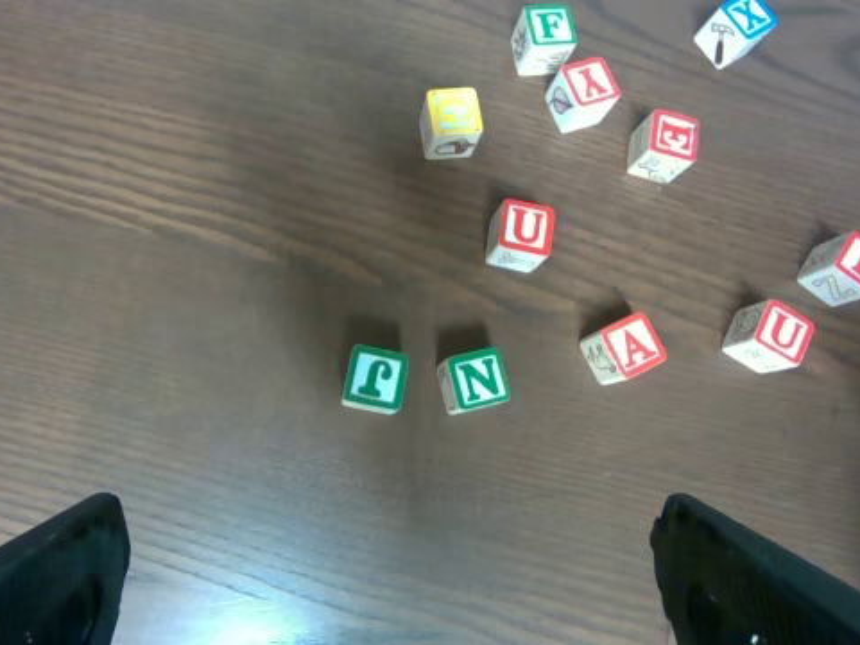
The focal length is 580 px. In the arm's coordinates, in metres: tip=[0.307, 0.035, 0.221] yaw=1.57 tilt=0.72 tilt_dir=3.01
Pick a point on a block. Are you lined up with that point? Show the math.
Block: at (844, 269)
Going straight down, the gripper lands at: (334, 492)
Error right in the image ~ 0.297 m
Error up in the image ~ 0.130 m
Image right, in the arm's axes = (cos(yaw), sin(yaw)) = (cos(1.57), sin(1.57)) = (0.001, 1.000)
Image up, in the arm's axes = (-sin(yaw), cos(yaw)) = (-1.000, 0.001)
Move = error right * image right + error up * image up = 0.297 * (0.001, 1.000) + 0.130 * (-1.000, 0.001) = (-0.130, 0.297) m
Target = tip + move = (0.307, 0.035) + (-0.130, 0.297) = (0.177, 0.332) m
Length of the move = sqrt((-0.130)**2 + 0.297**2) = 0.324 m
Lined up (within 0.02 m)? 0.324 >= 0.02, so no
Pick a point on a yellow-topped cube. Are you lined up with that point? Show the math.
Yellow-topped cube: at (450, 124)
Going straight down, the gripper lands at: (334, 492)
Error right in the image ~ 0.060 m
Error up in the image ~ 0.209 m
Image right, in the arm's axes = (cos(yaw), sin(yaw)) = (cos(1.57), sin(1.57)) = (0.001, 1.000)
Image up, in the arm's axes = (-sin(yaw), cos(yaw)) = (-1.000, 0.001)
Move = error right * image right + error up * image up = 0.060 * (0.001, 1.000) + 0.209 * (-1.000, 0.001) = (-0.209, 0.060) m
Target = tip + move = (0.307, 0.035) + (-0.209, 0.060) = (0.098, 0.095) m
Length of the move = sqrt((-0.209)**2 + 0.060**2) = 0.217 m
Lined up (within 0.02 m)? 0.217 >= 0.02, so no
